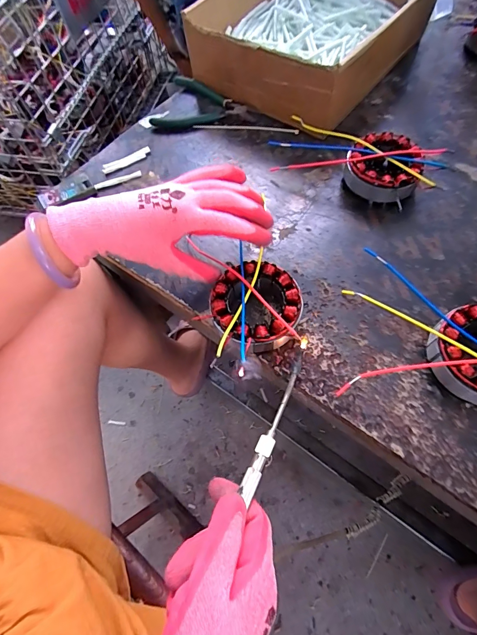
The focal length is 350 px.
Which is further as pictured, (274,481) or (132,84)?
(132,84)

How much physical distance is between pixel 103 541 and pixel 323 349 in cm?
31.6

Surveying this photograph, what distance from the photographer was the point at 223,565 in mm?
202

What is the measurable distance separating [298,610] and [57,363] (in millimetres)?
695

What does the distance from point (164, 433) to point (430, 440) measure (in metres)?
0.69

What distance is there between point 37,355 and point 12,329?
36 millimetres

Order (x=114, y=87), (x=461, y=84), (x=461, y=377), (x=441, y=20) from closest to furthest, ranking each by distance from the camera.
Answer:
(x=461, y=377) < (x=461, y=84) < (x=441, y=20) < (x=114, y=87)

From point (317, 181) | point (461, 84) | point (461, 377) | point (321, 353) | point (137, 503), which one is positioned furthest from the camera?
point (137, 503)

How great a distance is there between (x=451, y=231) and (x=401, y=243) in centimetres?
6.2

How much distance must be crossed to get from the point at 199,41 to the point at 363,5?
0.27 m

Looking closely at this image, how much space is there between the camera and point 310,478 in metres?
0.78

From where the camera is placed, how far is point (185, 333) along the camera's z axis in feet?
2.40

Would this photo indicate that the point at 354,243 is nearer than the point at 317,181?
Yes

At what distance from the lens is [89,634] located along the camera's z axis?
0.27m

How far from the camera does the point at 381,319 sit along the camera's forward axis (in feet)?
1.14

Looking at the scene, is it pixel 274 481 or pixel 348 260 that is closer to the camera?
pixel 348 260

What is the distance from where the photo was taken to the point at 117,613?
0.31 metres

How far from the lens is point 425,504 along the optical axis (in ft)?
2.41

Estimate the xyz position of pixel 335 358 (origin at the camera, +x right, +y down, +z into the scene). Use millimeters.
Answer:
(94, 40, 332)

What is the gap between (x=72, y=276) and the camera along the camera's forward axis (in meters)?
0.32

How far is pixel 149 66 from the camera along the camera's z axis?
1267 millimetres

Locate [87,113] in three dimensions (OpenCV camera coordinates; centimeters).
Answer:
(-41.3, -55.7, 94.4)

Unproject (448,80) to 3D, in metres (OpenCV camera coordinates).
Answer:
(0.318, -0.358, 0.515)
